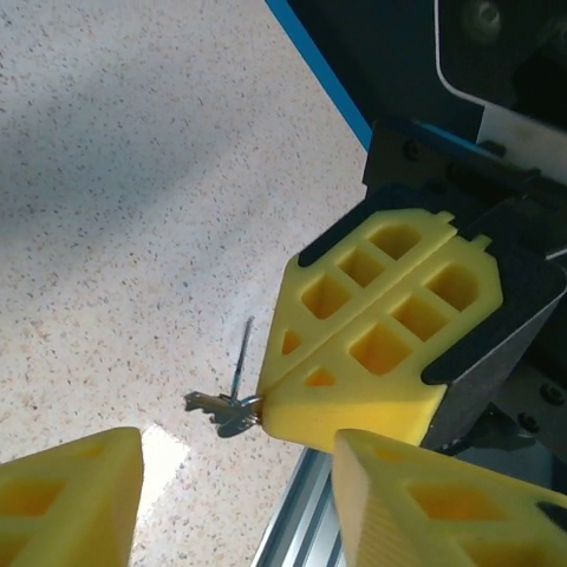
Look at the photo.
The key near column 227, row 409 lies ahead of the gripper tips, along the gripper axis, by 16 mm.
